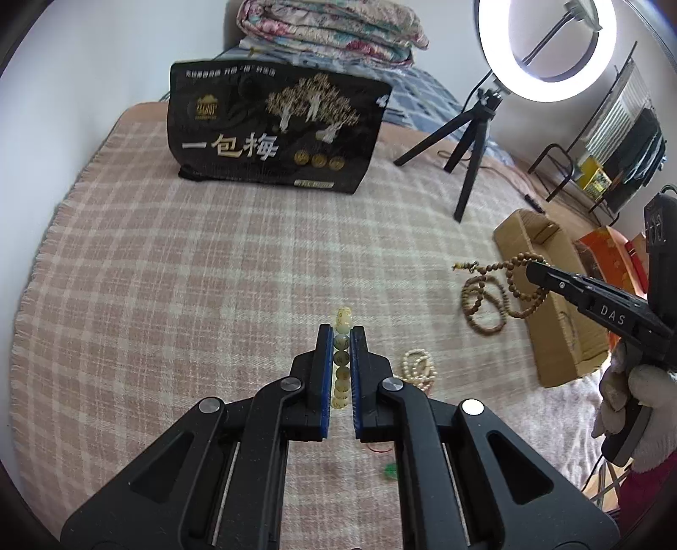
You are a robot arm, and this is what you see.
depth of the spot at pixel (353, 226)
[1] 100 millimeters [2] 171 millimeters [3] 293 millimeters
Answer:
[3] 293 millimeters
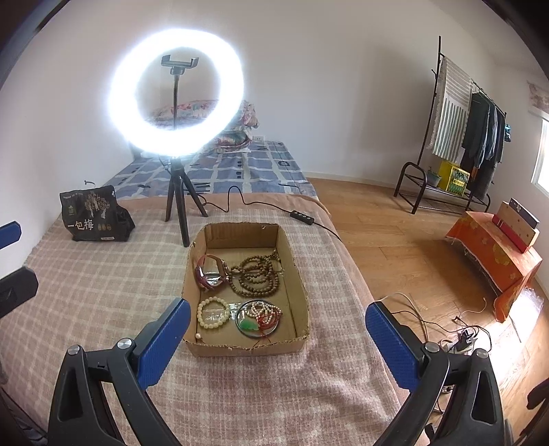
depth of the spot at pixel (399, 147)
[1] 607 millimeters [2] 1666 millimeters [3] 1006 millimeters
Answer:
[2] 1666 millimeters
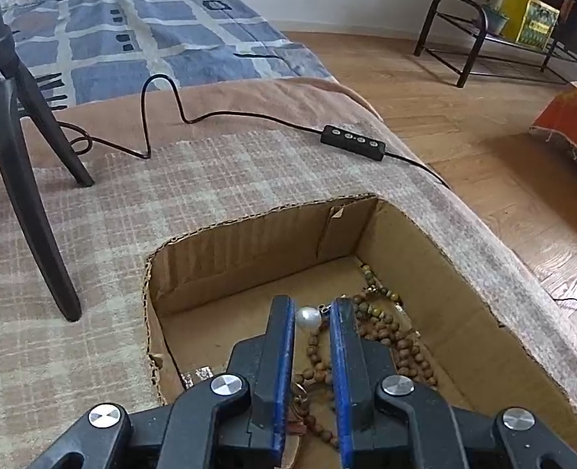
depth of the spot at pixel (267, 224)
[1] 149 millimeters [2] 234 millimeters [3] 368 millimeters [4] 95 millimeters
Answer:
[2] 234 millimeters
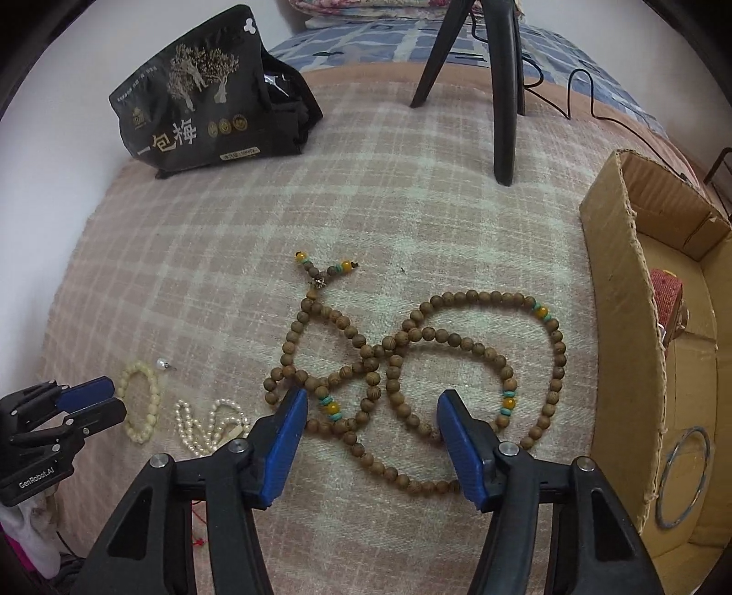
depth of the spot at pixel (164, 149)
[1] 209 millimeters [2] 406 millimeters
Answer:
[1] 209 millimeters
